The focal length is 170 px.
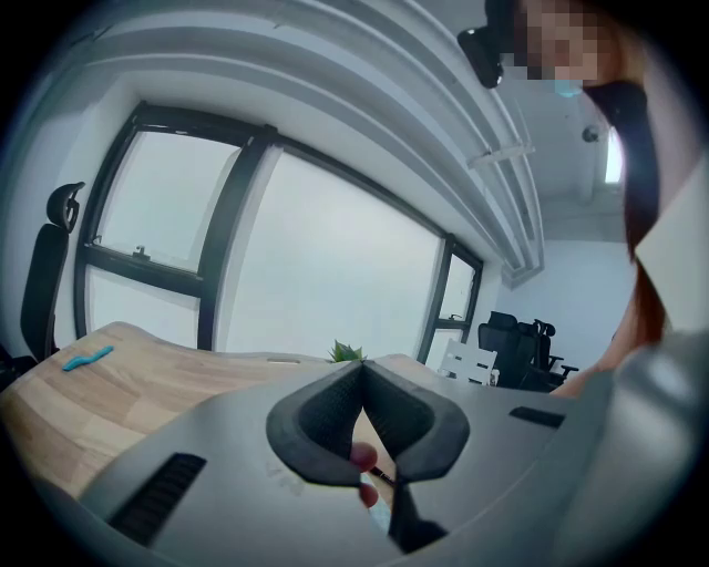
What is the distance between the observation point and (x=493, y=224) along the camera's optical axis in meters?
1.374

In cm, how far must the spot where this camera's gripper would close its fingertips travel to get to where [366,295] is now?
105.7

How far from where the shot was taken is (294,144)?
0.757m

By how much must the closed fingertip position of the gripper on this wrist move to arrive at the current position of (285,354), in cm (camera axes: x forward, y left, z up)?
(49.3, 28.8, -23.8)

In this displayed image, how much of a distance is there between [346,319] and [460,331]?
162.9 cm

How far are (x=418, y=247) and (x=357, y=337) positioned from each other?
0.893m

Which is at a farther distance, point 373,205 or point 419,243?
point 419,243

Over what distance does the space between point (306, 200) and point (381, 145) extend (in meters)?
0.511

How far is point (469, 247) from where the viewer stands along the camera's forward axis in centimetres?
161.3

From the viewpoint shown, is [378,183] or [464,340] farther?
[464,340]

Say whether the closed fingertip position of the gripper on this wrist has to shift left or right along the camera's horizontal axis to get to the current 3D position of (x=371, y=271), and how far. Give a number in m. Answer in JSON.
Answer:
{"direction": "right", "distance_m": 0.102}

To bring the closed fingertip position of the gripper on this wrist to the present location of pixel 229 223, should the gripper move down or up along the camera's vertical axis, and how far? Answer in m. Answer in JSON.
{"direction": "up", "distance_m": 0.323}

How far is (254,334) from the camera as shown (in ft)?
2.738

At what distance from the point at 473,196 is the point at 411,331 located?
1.292 m

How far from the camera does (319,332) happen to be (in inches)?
40.32

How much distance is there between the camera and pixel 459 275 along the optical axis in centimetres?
169.5

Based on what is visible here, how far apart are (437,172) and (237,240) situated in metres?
1.287

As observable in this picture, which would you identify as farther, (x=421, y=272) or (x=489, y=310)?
(x=489, y=310)

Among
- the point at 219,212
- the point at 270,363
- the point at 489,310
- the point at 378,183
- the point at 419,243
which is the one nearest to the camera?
the point at 270,363

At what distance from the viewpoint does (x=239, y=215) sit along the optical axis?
68.7 cm

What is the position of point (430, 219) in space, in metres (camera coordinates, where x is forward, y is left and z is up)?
(1.327, -0.642, 0.534)

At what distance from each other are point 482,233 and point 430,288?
2.401ft

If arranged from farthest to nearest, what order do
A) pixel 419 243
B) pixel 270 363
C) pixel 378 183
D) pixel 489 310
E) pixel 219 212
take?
pixel 489 310 → pixel 419 243 → pixel 378 183 → pixel 219 212 → pixel 270 363

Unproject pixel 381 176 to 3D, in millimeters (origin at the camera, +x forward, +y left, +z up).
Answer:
(955, -163, 669)

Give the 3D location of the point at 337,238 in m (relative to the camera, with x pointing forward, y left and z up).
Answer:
(1.017, 0.116, 0.268)

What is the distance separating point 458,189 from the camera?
1.081 m

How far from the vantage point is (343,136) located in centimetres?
68.1
